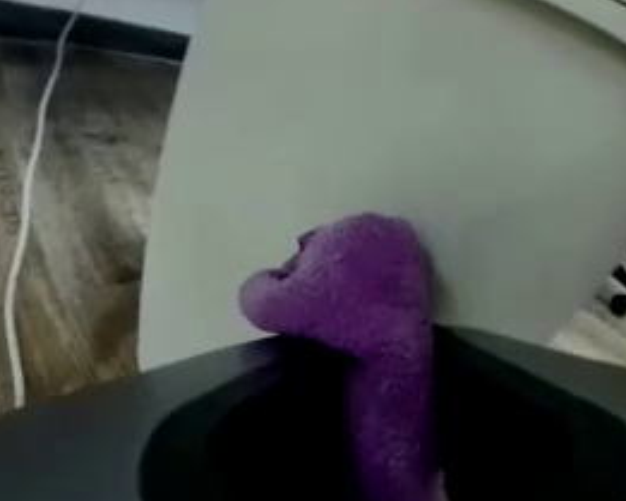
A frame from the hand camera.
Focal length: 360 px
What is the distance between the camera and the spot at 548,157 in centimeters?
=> about 7.7 centimetres
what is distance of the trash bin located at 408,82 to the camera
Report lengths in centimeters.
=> about 9.5 centimetres
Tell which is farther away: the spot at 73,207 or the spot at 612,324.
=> the spot at 612,324
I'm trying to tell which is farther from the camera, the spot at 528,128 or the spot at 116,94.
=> the spot at 116,94
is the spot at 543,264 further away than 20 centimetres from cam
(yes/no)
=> no
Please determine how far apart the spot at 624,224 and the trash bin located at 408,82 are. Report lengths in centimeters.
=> about 7.4 centimetres
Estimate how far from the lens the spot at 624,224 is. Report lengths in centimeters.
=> about 7.5 centimetres
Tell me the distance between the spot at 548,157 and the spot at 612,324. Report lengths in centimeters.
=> about 97.1 centimetres
